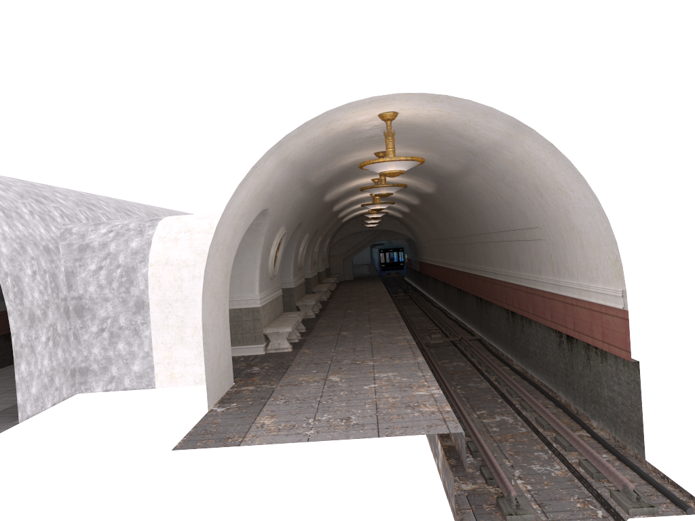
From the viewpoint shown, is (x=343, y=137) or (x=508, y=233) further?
(x=508, y=233)

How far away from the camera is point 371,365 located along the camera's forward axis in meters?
10.4

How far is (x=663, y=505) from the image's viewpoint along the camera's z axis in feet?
21.7

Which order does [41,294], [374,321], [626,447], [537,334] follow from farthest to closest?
[374,321], [537,334], [41,294], [626,447]

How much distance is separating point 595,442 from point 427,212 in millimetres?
15171

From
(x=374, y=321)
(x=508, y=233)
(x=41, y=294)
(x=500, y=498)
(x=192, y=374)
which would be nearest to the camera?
(x=500, y=498)

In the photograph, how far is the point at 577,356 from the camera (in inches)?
402

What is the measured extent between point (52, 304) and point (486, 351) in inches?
435

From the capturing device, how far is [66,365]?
31.0ft

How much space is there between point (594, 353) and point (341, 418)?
4.53 metres

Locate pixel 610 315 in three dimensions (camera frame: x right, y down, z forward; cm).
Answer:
(368, 77, 843)

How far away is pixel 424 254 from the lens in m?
33.5

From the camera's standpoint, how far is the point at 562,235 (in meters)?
9.82

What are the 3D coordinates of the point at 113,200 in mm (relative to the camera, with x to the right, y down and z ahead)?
(-5970, -1529, 15323)

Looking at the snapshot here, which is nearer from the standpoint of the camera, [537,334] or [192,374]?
[192,374]

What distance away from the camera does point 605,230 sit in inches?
317

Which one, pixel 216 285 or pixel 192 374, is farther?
pixel 192 374

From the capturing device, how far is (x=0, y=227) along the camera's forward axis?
8.71 metres

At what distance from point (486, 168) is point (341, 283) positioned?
25324 millimetres

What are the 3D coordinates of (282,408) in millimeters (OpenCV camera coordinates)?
(-849, 1943, 7884)

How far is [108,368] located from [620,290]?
307 inches

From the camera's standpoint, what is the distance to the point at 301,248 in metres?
19.4

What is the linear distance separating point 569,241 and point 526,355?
466cm
